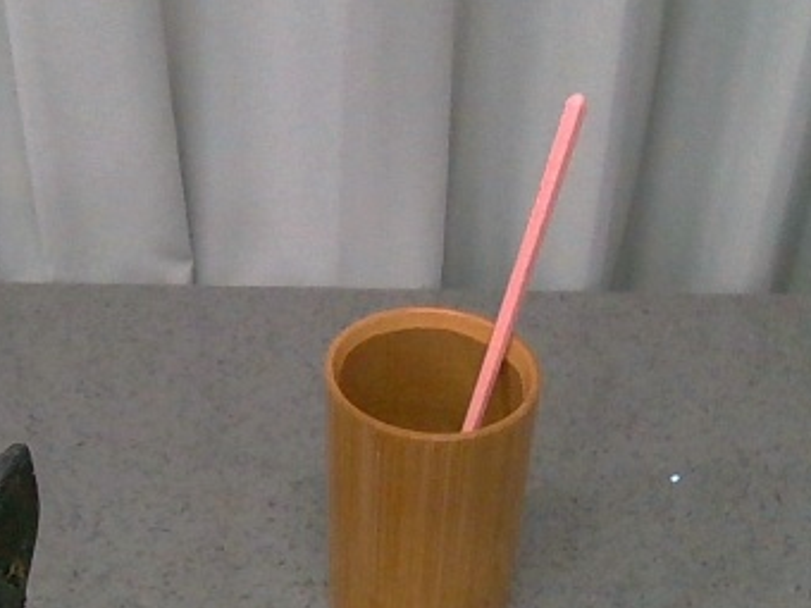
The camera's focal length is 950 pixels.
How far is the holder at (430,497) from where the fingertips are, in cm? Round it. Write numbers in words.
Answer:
twenty-six centimetres
